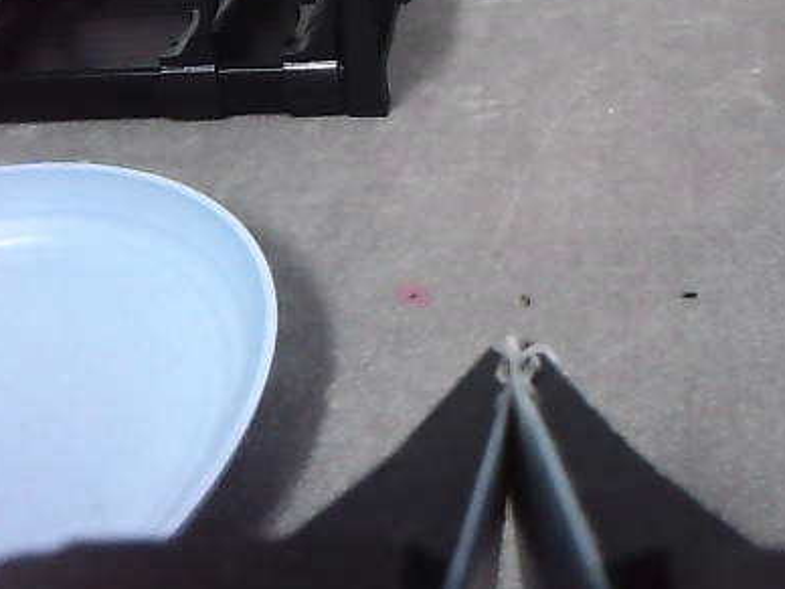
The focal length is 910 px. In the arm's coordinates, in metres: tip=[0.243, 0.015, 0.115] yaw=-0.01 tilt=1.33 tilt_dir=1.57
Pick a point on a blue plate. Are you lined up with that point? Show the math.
Blue plate: at (31, 359)
Spot straight below the gripper: below the picture
Offset right in the picture ≈ -0.152 m
Offset up in the picture ≈ 0.106 m
Picture right, in the arm's axes = (cos(yaw), sin(yaw)) = (cos(-0.01), sin(-0.01)) = (1.000, -0.010)
Picture up, in the arm's axes = (-sin(yaw), cos(yaw)) = (0.010, 1.000)
Move = offset right * picture right + offset up * picture up = -0.152 * (1.000, -0.010) + 0.106 * (0.010, 1.000) = (-0.151, 0.108) m
Goal = tip + move = (0.243, 0.015) + (-0.151, 0.108) = (0.092, 0.123) m
Length of the move = sqrt((-0.151)^2 + 0.108^2) = 0.186 m
Lined up (within 0.02 m)? 0.186 >= 0.02, so no
